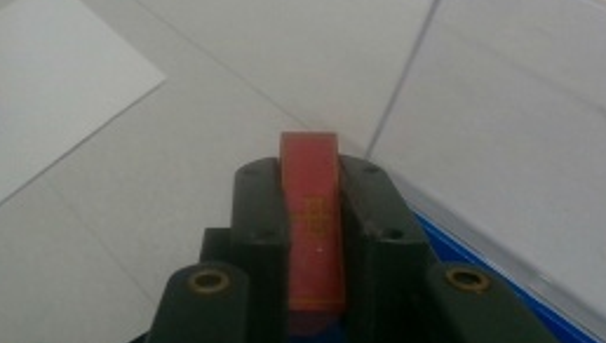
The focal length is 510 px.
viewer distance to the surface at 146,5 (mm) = 254
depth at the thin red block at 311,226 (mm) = 94
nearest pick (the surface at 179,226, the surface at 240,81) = surface at 179,226
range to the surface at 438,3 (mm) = 248
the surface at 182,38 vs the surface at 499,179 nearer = surface at 499,179
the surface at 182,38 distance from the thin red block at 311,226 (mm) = 176
